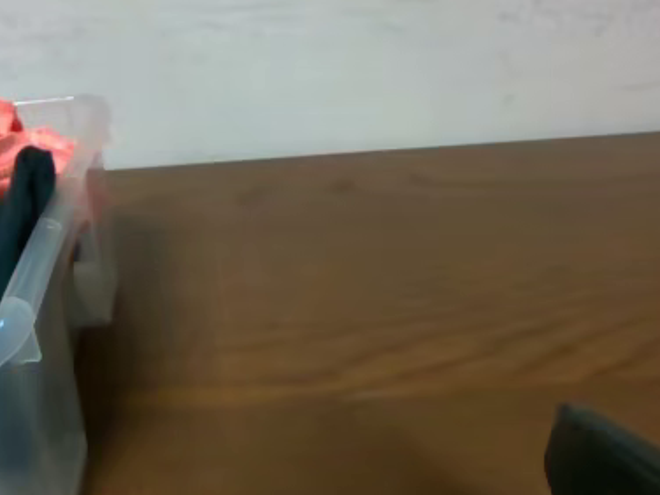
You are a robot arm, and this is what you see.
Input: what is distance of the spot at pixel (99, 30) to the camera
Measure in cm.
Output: 52.8
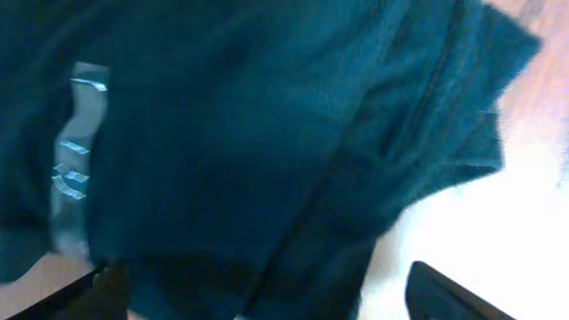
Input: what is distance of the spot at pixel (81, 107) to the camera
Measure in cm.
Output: 9.7
